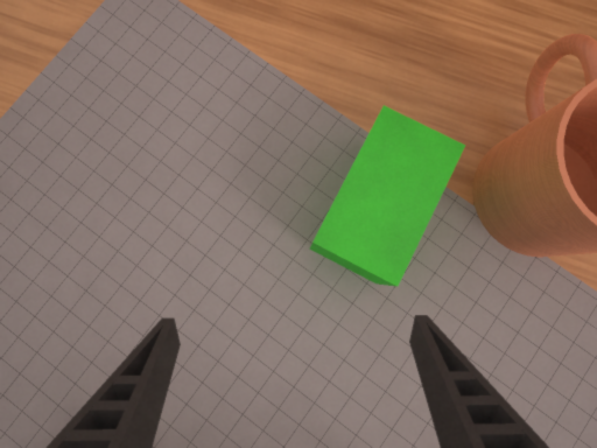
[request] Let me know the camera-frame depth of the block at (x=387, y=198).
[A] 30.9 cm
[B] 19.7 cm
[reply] B
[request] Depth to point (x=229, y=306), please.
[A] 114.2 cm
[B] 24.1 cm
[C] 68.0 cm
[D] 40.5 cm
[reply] B
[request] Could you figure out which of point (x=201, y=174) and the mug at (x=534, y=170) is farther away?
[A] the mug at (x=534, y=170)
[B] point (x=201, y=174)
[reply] B
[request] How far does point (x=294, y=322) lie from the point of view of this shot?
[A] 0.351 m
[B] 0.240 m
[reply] B
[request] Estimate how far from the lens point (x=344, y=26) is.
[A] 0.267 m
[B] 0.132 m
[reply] A
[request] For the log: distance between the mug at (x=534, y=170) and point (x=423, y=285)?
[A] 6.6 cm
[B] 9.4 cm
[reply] B
